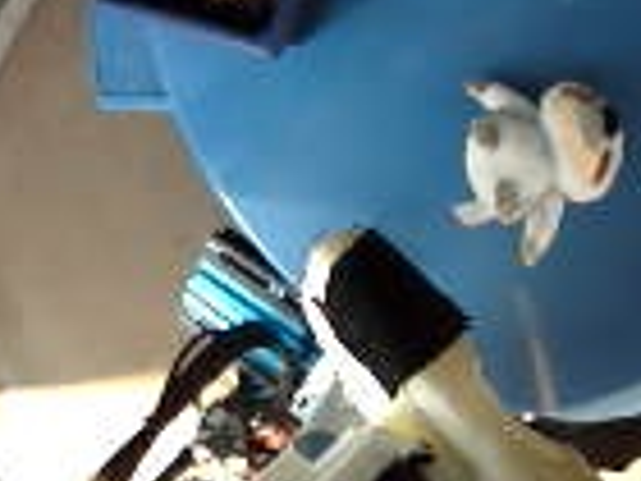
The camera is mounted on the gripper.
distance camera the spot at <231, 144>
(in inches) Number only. 15.3
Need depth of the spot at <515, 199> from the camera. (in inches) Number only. 10.1
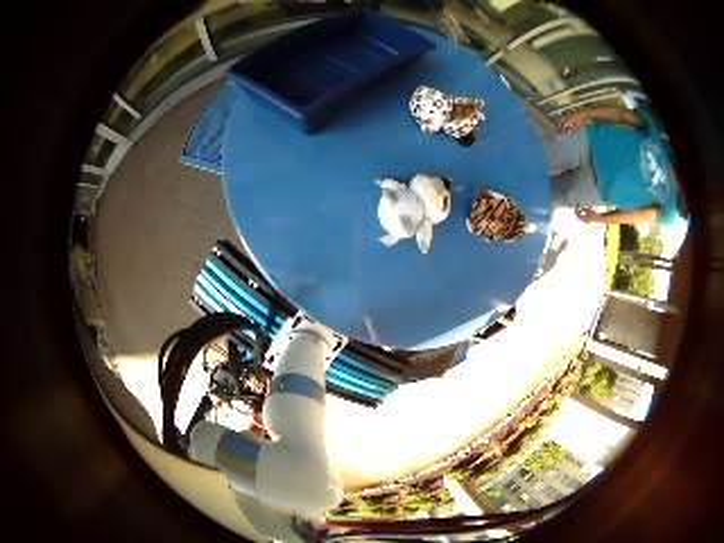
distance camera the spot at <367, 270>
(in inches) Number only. 12.4
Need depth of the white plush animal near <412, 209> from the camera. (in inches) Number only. 10.3
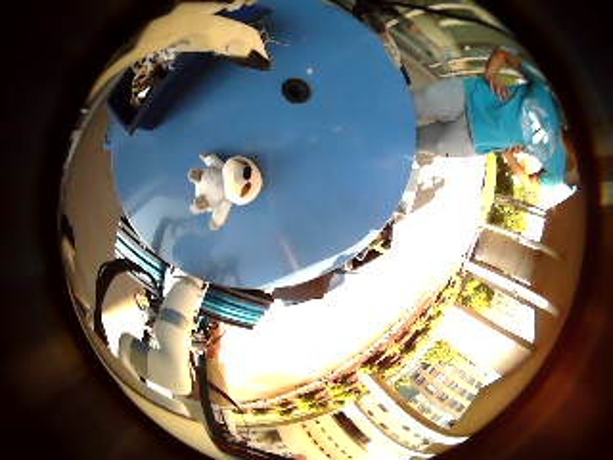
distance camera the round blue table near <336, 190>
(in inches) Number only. 15.7
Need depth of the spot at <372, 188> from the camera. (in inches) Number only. 18.0
